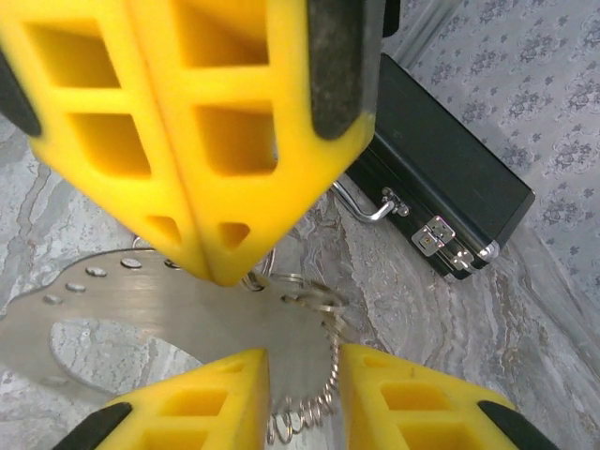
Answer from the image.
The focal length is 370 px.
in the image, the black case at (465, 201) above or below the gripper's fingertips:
above
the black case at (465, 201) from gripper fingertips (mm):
322
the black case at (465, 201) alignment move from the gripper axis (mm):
164 to the right / 61 down
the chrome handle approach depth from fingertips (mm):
272
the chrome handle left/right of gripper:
right
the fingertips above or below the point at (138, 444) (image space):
above
